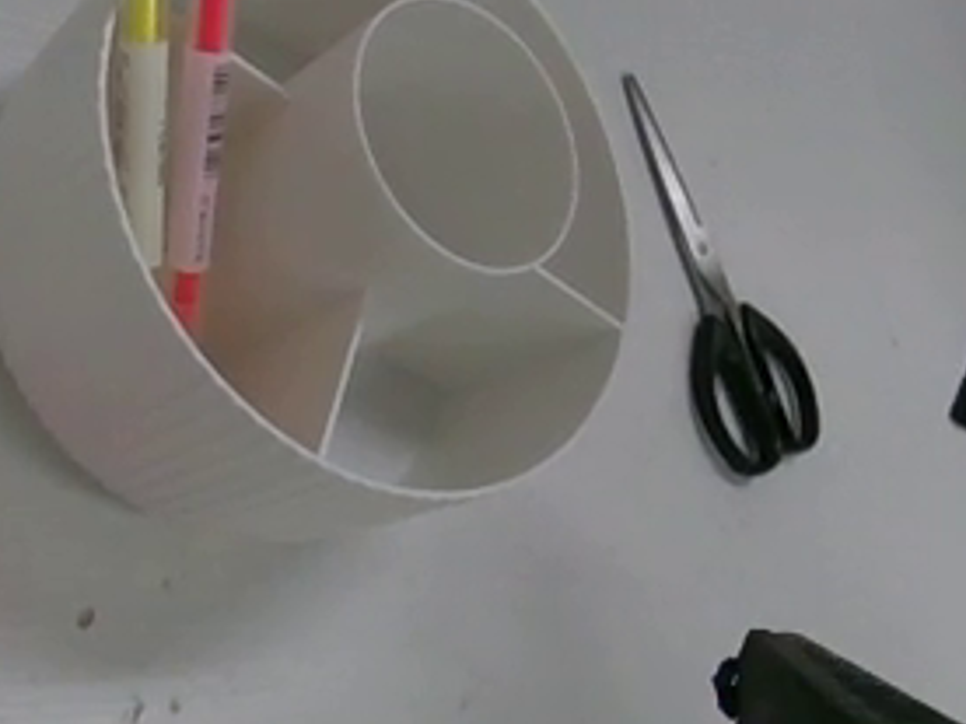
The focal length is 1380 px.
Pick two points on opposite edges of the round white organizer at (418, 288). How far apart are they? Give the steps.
True span: about 16.1 cm
Edge pixels: (40, 417), (567, 54)
Span in pixels = sqrt((567 - 40)^2 + (417 - 54)^2) = 640 px
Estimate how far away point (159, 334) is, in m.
0.266
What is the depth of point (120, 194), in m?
0.260
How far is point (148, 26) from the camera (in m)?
0.268
